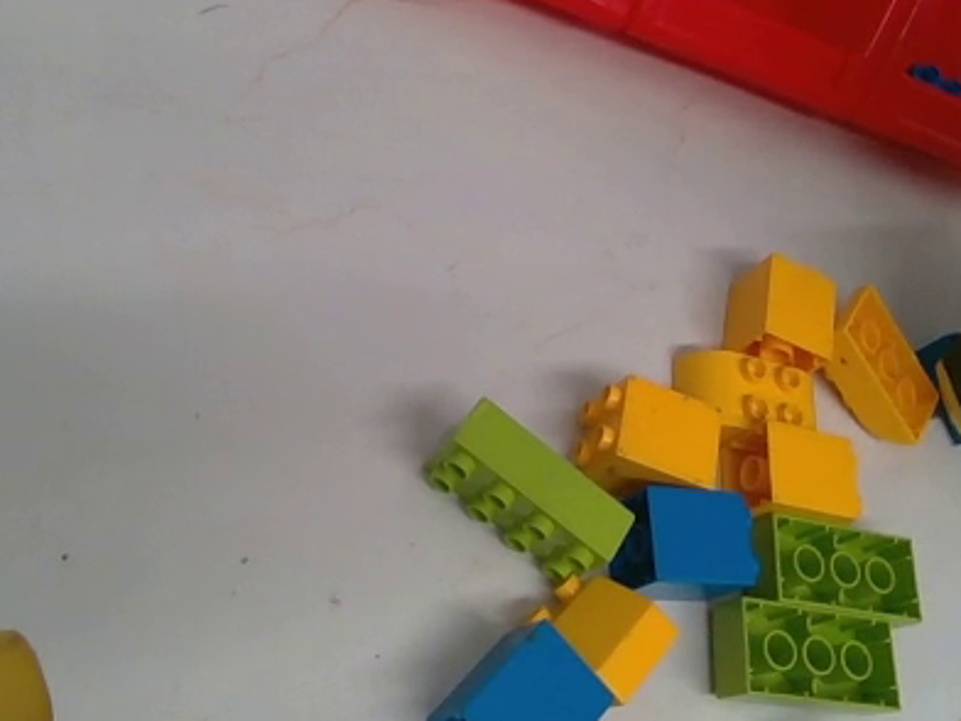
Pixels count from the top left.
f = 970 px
### If you numbered the lime green lego at (778, 651) and the blue brick at (533, 700) from right to left, which would get number 1: the blue brick at (533, 700) or the lime green lego at (778, 651)?
the lime green lego

### If you stood in front of the camera, facing it, which way, right or left, would you turn your head to look straight at the lime green lego at (778, 651)?
left

